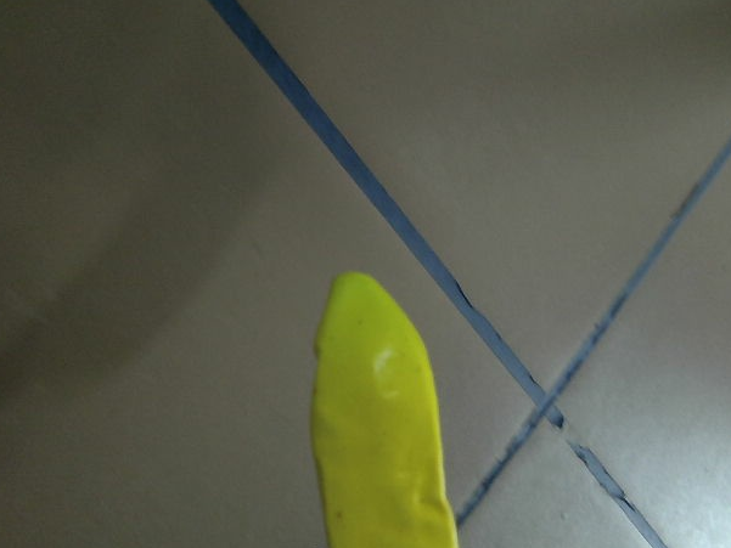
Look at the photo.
Which one is farther, camera-wise: the spot at 287,139 or the spot at 15,21? The spot at 287,139.
Tell me the distance from the viewpoint to the spot at 203,225. Approximately 24.2 centimetres.
From this vantage point, how far off is the spot at 419,395? Approximately 13.6 centimetres.
Camera distance of the spot at 236,371? Approximately 25.5 centimetres.
Could you estimate how far the spot at 411,17 is from the camera? Approximately 27.3 centimetres.
How far would I have to move to get from the spot at 419,395 to the spot at 27,523 in a straight line? Approximately 18.8 centimetres.
how far the spot at 236,371 from the spot at 203,225 Approximately 6.7 centimetres.
